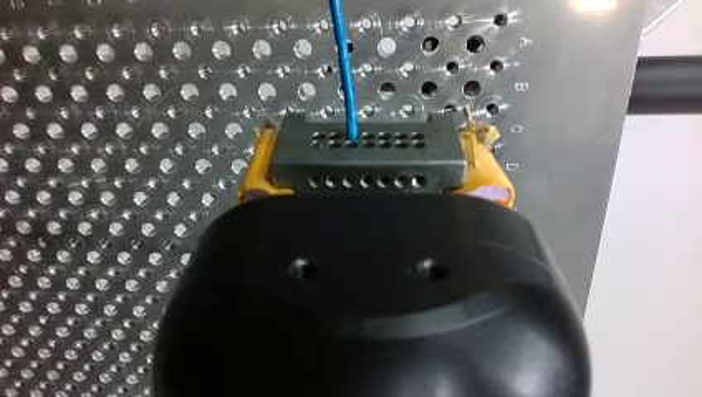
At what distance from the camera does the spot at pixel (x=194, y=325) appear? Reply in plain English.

Depth: 0.075 metres.

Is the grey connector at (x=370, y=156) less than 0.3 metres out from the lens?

yes

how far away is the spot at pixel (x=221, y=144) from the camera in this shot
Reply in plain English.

0.267 metres, roughly.

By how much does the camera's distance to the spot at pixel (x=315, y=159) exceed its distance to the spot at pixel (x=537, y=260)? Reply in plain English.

About 0.039 metres.

